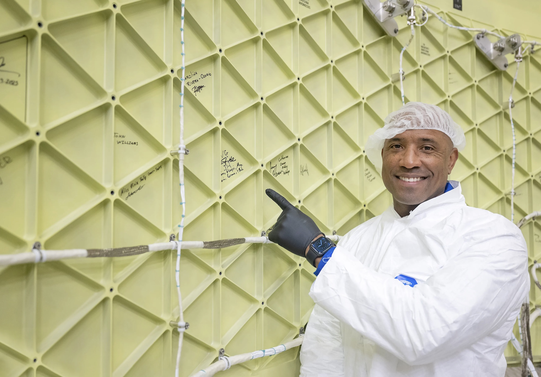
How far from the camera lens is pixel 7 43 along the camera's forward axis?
72 cm

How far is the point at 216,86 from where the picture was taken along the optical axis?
3.37 ft

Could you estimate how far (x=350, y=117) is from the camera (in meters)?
1.35

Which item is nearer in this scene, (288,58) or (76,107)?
(76,107)

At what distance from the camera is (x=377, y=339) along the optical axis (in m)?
0.81

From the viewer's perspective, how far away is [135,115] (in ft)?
2.93

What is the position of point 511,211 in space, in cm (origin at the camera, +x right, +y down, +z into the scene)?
(97, 9, 164)

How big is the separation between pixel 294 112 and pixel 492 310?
0.71 metres

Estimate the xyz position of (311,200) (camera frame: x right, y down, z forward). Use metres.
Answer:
(0.12, 0.04, 1.24)

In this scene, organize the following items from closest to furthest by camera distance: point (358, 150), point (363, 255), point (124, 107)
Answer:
point (124, 107) < point (363, 255) < point (358, 150)

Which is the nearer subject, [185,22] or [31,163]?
[31,163]

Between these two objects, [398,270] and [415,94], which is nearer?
[398,270]

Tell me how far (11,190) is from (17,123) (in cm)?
12

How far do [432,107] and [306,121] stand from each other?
36cm

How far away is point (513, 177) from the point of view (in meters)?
1.62

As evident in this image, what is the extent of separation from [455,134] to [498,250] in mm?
408

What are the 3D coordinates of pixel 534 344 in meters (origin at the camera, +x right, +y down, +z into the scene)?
(1.05, 0.62, 1.61)

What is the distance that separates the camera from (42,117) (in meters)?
0.76

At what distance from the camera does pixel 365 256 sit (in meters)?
1.12

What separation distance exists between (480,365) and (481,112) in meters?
1.07

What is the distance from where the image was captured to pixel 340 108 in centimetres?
131

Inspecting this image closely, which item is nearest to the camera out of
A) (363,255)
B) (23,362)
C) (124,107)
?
(23,362)

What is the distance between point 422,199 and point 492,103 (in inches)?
32.7
